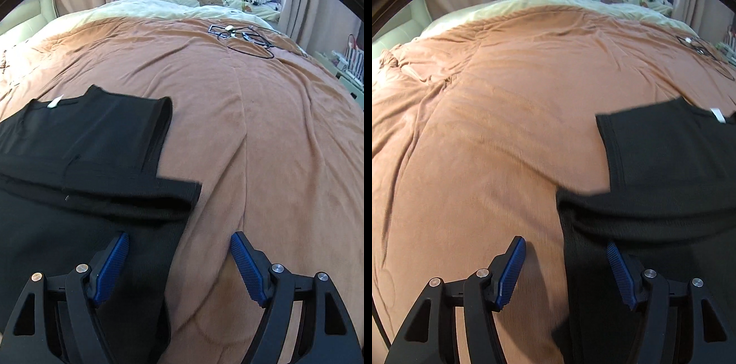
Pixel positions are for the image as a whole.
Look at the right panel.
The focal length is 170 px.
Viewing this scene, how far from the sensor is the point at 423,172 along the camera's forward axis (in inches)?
6.29

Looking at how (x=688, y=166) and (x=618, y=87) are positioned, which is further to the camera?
(x=618, y=87)

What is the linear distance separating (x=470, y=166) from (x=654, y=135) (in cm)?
18.8

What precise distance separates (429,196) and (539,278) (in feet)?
0.448

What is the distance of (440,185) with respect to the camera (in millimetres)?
148

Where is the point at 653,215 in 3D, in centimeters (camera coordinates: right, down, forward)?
(7.4, 2.4, 11.1)

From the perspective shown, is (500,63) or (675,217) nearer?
(675,217)

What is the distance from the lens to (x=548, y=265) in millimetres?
108

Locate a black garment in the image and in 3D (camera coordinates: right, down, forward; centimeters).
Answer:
(684, 179), at (11.9, -0.5, 12.6)

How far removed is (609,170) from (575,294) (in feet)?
0.328

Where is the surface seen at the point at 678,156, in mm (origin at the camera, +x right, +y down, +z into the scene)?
(123, -27, 137)

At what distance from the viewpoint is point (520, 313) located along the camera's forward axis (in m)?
0.093

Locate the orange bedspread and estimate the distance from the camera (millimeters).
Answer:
(485,134), 172 millimeters

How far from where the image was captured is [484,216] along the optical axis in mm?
129

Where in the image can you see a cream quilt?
(591, 9)

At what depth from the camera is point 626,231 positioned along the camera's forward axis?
0.363 feet

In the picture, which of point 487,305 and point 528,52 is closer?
point 487,305

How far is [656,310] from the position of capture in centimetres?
4.3

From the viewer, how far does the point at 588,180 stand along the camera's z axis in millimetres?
135

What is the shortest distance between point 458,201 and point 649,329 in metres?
0.159

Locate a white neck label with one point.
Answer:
[717, 116]
